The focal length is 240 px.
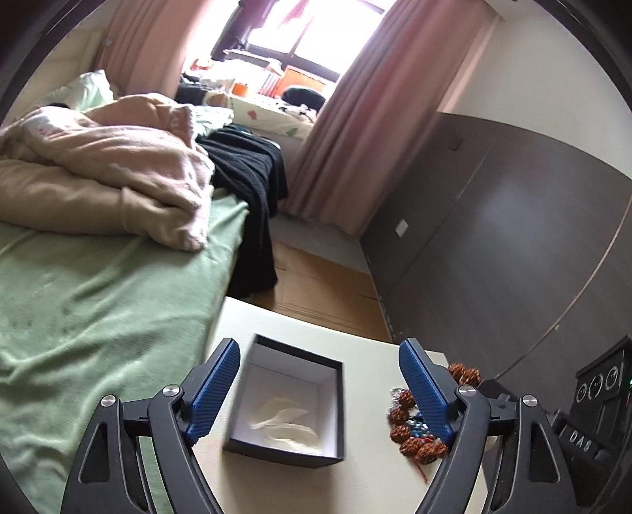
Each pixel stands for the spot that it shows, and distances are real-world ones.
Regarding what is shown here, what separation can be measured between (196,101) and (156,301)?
5.054ft

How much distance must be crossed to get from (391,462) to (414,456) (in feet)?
0.126

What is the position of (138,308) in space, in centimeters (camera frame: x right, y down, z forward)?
(-21.7, 4.1, 23.5)

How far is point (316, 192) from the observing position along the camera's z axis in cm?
148.8

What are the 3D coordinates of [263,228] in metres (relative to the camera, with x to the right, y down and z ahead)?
(-0.173, -0.148, 0.753)

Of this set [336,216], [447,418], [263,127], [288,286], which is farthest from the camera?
[336,216]

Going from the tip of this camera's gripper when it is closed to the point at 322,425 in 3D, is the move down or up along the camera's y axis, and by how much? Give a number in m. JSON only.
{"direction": "down", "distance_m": 0.123}

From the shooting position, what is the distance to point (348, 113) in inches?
46.51

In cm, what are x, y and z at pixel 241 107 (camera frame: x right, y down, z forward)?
(-48.0, -105.9, 121.6)

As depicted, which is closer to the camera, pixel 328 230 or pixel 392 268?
pixel 392 268

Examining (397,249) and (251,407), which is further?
(397,249)

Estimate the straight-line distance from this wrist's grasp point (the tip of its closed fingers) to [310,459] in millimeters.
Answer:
126

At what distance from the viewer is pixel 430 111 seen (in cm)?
116.8

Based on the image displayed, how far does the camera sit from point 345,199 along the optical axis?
156.2cm

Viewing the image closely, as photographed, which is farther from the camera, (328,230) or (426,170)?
(328,230)

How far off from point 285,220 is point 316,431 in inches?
57.00

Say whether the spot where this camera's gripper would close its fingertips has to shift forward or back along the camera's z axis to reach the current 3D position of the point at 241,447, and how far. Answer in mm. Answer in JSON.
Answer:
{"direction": "forward", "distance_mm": 25}

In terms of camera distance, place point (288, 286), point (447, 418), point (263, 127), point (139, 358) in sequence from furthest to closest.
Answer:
point (263, 127) → point (288, 286) → point (139, 358) → point (447, 418)

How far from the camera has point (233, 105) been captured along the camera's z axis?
3.930 ft

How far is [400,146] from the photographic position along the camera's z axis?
1306mm

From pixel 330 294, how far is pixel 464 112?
133.3cm

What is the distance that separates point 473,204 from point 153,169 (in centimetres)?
109.4

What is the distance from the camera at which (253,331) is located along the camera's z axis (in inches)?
11.78

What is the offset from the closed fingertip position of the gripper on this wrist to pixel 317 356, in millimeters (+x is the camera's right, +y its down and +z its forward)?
(0, 52, 117)

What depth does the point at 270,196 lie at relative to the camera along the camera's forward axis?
103.5 cm

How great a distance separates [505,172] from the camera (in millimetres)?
700

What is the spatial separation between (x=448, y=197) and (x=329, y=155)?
741mm
